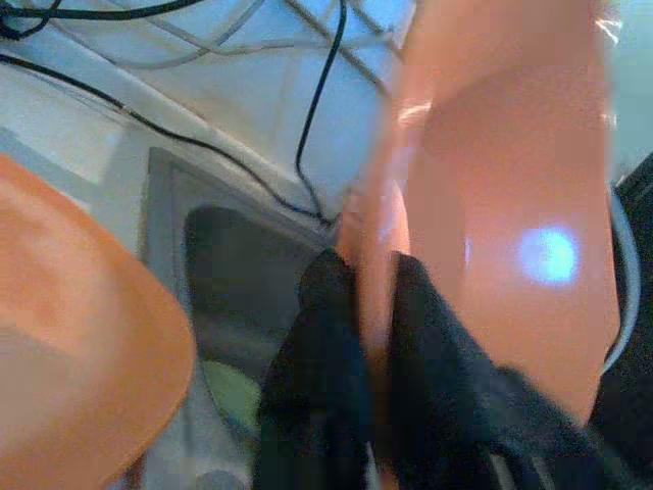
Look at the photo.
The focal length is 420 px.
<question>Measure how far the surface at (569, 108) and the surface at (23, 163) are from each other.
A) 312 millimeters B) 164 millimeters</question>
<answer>A)</answer>
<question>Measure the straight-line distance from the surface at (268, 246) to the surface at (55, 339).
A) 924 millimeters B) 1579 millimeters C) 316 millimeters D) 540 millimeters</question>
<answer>C)</answer>
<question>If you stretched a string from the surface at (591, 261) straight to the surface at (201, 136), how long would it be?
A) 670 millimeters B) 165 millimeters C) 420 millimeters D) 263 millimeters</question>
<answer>C)</answer>
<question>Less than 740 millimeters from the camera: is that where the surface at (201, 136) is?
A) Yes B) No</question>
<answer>A)</answer>
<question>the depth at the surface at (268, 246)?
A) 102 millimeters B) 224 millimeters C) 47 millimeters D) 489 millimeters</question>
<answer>D)</answer>
